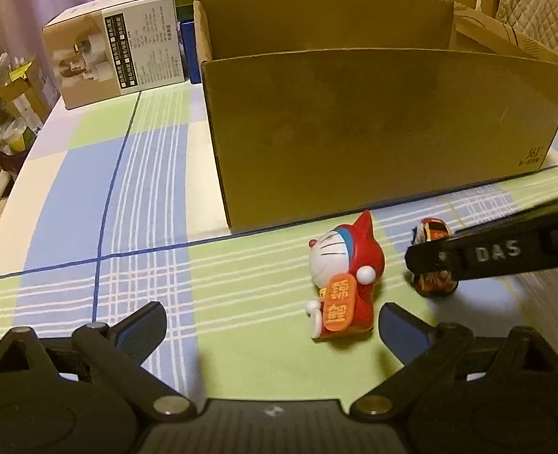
So how far away from us is the point at (x=137, y=204) in this picture?
about 27.9 centimeters

Is the point at (x=533, y=182) further away from the camera than the point at (x=487, y=260)? Answer yes or no.
yes

What's the distance between the point at (x=252, y=178) and the point at (x=533, y=182)?
about 29.5 centimeters

How far is the point at (x=351, y=50) from me, looking through this camera?
about 16.9 centimeters

Straight-line distance, the point at (x=535, y=20) to the point at (x=487, y=260)?
about 86.4 centimeters

